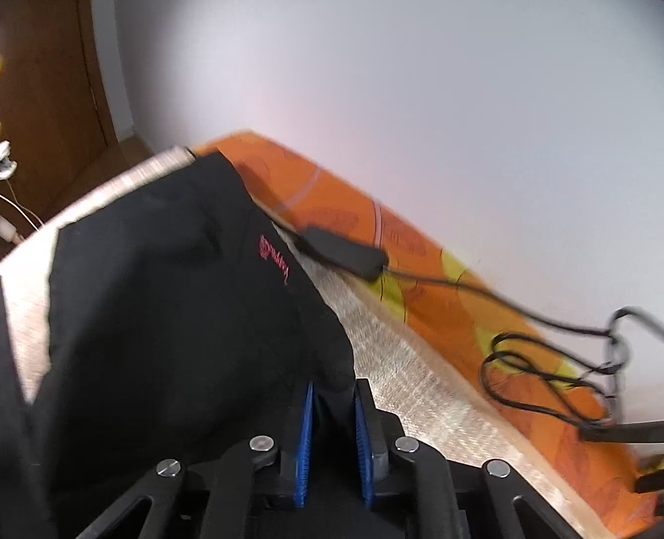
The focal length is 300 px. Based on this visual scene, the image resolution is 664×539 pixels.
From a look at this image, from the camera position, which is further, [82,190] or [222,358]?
[82,190]

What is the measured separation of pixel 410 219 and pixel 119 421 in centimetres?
26.1

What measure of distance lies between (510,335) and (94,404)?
0.269 m

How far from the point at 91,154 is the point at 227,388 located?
147.5 cm

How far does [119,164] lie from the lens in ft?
3.269

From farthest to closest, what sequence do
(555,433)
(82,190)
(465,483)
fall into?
1. (82,190)
2. (555,433)
3. (465,483)

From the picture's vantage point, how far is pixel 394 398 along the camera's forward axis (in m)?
0.162

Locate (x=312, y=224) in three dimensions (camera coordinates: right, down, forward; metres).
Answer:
(-0.015, -0.035, 0.237)

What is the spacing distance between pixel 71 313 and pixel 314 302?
15.2 centimetres

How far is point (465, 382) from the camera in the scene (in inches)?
6.75

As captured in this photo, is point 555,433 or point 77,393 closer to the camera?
point 77,393

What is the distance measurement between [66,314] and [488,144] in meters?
0.293

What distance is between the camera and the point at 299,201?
0.904 feet

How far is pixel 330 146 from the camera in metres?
0.298

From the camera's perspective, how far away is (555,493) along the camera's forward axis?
0.406ft

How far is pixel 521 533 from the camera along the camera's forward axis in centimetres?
3.4

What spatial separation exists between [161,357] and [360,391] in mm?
108

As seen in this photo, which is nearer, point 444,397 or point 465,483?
point 465,483

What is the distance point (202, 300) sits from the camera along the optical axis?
0.543 feet

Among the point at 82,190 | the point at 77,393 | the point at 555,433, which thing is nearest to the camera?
the point at 77,393

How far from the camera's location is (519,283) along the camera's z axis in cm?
20.7

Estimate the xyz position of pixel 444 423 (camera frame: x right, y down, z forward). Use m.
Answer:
(0.066, 0.087, 0.154)

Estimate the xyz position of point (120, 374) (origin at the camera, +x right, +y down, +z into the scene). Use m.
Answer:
(-0.112, 0.052, 0.128)
